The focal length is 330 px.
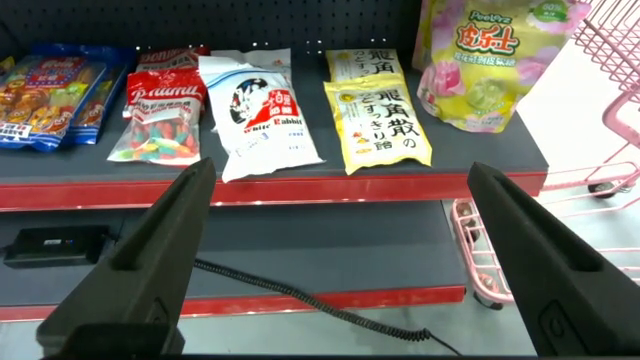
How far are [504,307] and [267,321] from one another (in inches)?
21.65

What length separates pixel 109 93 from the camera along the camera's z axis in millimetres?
516

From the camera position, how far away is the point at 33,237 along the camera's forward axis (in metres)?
0.783

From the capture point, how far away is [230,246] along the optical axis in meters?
0.763

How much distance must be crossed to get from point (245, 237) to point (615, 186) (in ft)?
3.243

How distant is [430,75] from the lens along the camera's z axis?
0.483 meters

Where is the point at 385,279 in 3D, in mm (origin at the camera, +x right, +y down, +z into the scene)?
(143, 200, 711)

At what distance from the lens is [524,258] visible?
9.5cm

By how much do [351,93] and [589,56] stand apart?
1.046 ft

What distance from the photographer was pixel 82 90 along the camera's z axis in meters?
0.491

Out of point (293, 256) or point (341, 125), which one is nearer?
point (341, 125)

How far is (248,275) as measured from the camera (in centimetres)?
71.4

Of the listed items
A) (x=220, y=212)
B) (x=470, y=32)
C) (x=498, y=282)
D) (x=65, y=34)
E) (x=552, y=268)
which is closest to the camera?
(x=552, y=268)

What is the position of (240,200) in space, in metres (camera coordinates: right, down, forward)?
(-0.102, 0.019, 0.433)

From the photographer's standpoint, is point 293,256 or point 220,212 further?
point 220,212

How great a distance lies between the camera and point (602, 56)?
0.424 metres

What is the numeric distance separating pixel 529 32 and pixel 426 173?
0.198m

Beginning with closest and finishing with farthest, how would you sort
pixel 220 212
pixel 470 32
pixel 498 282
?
pixel 470 32, pixel 498 282, pixel 220 212

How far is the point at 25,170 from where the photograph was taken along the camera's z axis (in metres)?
0.436

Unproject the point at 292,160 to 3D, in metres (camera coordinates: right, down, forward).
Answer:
(-0.033, -0.032, 0.419)

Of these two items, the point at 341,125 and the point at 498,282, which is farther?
the point at 498,282

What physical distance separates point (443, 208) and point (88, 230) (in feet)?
2.837

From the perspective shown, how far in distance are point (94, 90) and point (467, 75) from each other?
1.788ft
